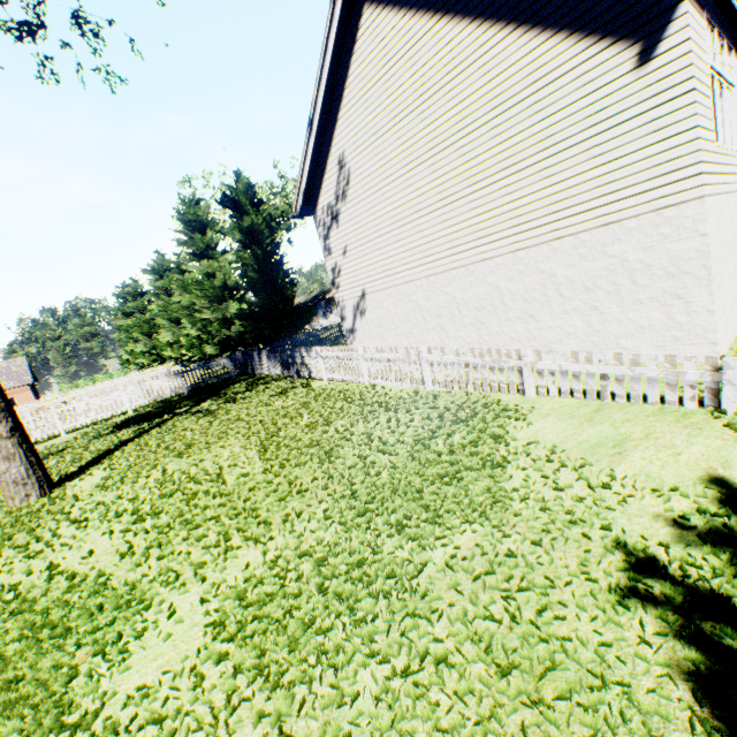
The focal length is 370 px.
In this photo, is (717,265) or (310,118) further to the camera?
(310,118)

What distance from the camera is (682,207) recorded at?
5.83 meters

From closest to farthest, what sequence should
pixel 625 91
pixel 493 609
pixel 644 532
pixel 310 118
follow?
pixel 493 609
pixel 644 532
pixel 625 91
pixel 310 118

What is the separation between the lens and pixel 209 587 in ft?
12.1

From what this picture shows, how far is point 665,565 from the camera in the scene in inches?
113

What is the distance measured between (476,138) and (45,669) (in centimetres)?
1026

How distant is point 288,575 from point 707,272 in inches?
294

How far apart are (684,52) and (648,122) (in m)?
0.85

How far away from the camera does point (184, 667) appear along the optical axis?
2.92m

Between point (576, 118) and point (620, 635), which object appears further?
point (576, 118)

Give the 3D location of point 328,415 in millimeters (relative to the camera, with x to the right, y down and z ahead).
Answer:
(-937, 1100, 8688)

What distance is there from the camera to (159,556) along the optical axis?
14.8ft

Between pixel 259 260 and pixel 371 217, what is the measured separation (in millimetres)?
14179

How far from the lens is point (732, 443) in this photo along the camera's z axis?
154 inches

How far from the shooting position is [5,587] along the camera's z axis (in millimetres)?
4781

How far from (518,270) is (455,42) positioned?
4.86 meters

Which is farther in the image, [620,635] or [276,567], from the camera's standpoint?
[276,567]

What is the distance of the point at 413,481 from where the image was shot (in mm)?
4773

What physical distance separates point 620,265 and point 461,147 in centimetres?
424

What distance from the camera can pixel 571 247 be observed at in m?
7.18

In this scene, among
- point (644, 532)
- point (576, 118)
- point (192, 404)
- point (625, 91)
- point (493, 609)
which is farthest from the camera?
point (192, 404)

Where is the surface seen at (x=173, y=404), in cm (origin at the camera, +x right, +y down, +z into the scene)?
(-905, 168, 1708)

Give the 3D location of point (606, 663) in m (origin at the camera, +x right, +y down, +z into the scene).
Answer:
(1.51, 1.88, 2.34)
